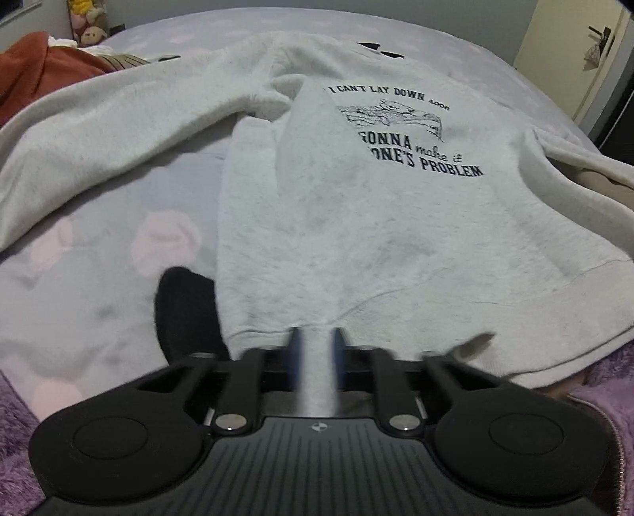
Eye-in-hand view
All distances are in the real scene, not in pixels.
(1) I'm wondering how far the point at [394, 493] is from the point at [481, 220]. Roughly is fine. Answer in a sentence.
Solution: It comes to 27 centimeters.
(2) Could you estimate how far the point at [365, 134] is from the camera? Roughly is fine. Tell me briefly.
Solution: 30 centimeters.
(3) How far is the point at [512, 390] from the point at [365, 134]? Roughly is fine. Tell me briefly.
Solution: Close to 29 centimeters.
